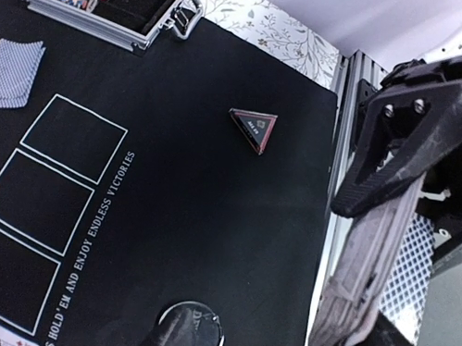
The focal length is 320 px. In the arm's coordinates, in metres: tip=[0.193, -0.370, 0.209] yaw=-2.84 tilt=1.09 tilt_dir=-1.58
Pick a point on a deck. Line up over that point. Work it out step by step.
Deck: at (374, 269)
Spot straight below the gripper: (160, 326)
Error right in the image ≈ 0.020 m
Error up in the image ≈ 0.015 m
Image right, in the arm's axes = (cos(yaw), sin(yaw)) = (cos(-2.84), sin(-2.84)) = (-0.955, -0.297)
Image up, in the arm's axes = (-sin(yaw), cos(yaw)) = (0.297, -0.955)
Move = error right × image right + error up × image up = 0.020 × (-0.955, -0.297) + 0.015 × (0.297, -0.955) = (-0.015, -0.020) m
Target = tip + move = (0.193, -0.370) + (-0.015, -0.020) = (0.178, -0.390) m
Length of the move = √((-0.015)² + (-0.020)²) = 0.025 m
Lined up before the move (within 0.02 m)? 0.025 ≥ 0.02, so no
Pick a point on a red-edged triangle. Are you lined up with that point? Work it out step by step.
Red-edged triangle: at (254, 127)
Spot straight below the gripper: (160, 326)
Error right in the image ≈ 0.079 m
Error up in the image ≈ 0.243 m
Image right, in the arm's axes = (cos(yaw), sin(yaw)) = (cos(-2.84), sin(-2.84)) = (-0.955, -0.297)
Image up, in the arm's axes = (-sin(yaw), cos(yaw)) = (0.297, -0.955)
Move = error right × image right + error up × image up = 0.079 × (-0.955, -0.297) + 0.243 × (0.297, -0.955) = (-0.003, -0.256) m
Target = tip + move = (0.193, -0.370) + (-0.003, -0.256) = (0.190, -0.626) m
Length of the move = √((-0.003)² + (-0.256)²) = 0.256 m
Lined up (within 0.02 m)? 0.256 ≥ 0.02, so no
